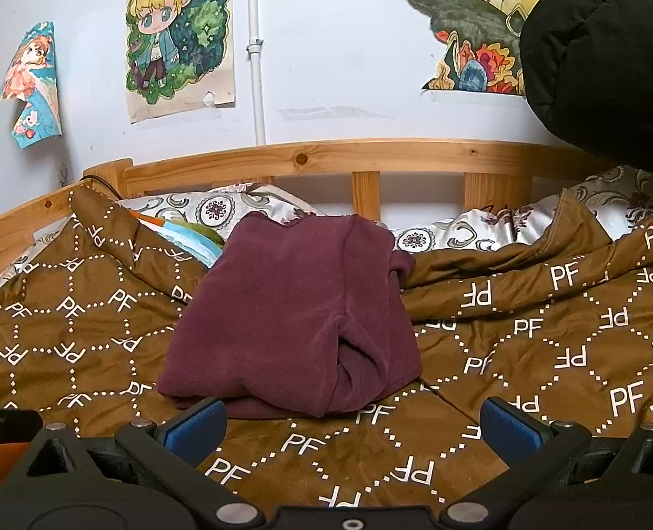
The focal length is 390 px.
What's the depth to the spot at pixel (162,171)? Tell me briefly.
Close to 720 mm.
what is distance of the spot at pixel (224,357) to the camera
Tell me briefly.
Roughly 329 mm.
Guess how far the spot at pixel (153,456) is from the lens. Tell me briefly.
Approximately 70 mm.
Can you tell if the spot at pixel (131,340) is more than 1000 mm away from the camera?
No.
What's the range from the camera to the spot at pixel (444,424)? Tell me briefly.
Approximately 306 mm.
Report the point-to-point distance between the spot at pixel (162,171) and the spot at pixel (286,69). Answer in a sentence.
I'd say 308 mm.
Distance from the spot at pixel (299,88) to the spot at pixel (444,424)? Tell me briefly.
Just about 623 mm.
